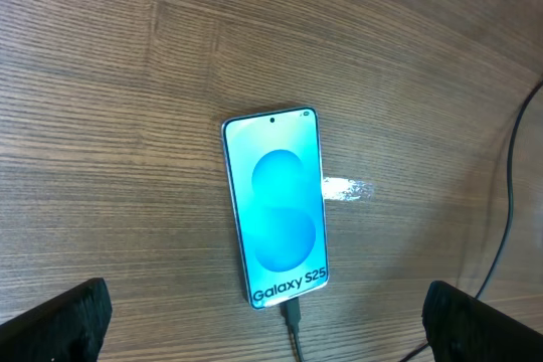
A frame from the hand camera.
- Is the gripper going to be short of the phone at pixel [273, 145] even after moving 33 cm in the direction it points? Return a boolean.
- false
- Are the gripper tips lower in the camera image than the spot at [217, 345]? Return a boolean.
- false
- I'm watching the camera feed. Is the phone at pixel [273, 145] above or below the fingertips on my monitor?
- above
